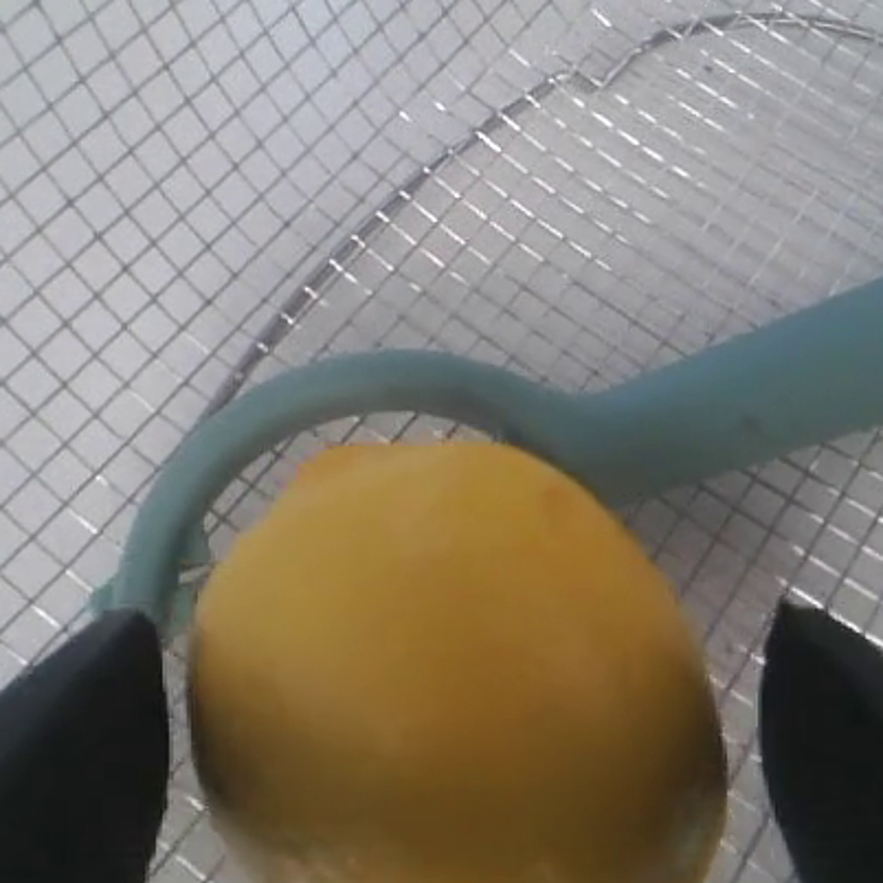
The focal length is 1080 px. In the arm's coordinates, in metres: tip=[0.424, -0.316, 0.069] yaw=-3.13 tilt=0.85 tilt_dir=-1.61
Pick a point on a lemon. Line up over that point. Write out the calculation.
Lemon: at (457, 730)
Going straight down, the gripper lands at: (466, 685)
Gap right in the picture ≈ -0.002 m
Gap up in the picture ≈ -0.010 m
Picture right, in the arm's axes = (cos(yaw), sin(yaw)) = (cos(-3.13), sin(-3.13)) = (-1.000, -0.012)
Picture up, in the arm's axes = (-sin(yaw), cos(yaw)) = (0.012, -1.000)
Move = gap right × picture right + gap up × picture up = -0.002 × (-1.000, -0.012) + (-0.010) × (0.012, -1.000) = (0.002, 0.010) m
Goal = tip + move = (0.424, -0.316) + (0.002, 0.010) = (0.426, -0.306) m
Length of the move = √(0.002² + 0.010²) = 0.010 m
Lined up to begin with (within 0.02 m)? 0.010 < 0.02, so yes
